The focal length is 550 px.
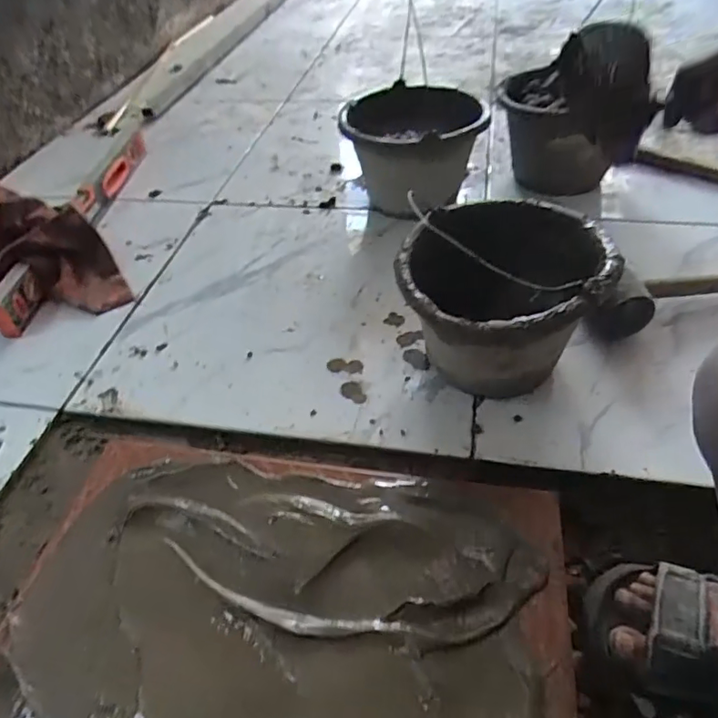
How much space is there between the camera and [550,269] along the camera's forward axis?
25.70 inches

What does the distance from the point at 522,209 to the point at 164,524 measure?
1.761 ft

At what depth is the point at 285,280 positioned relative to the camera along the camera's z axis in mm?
854

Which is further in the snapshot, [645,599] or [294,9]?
[294,9]

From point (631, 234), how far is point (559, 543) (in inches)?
22.81

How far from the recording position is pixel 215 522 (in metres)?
0.544

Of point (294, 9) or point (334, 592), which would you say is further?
point (294, 9)

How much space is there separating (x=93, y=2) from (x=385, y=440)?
1442mm

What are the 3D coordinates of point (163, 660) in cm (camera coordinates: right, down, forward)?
(-16.3, 25.1, 45.5)

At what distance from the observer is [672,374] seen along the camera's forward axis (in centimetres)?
66.4

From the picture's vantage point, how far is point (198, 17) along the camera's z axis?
1.782 meters

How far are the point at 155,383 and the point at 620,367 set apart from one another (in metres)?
0.584

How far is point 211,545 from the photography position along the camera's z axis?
20.69 inches

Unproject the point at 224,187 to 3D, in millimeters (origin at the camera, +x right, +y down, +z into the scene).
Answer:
(-259, -331, 1052)

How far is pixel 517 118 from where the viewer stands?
982mm

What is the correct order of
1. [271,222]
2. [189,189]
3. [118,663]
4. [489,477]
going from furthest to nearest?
[189,189]
[271,222]
[489,477]
[118,663]

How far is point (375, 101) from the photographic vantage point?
1.005 metres

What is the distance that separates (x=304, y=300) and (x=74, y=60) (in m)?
1.017

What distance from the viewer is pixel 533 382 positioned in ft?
2.076

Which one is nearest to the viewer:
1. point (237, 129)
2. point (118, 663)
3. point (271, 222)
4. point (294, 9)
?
point (118, 663)

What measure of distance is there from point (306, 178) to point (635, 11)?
1.469 meters

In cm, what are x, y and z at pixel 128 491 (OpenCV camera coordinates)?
(-24.0, 13.8, 56.8)

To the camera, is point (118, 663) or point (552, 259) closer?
point (118, 663)
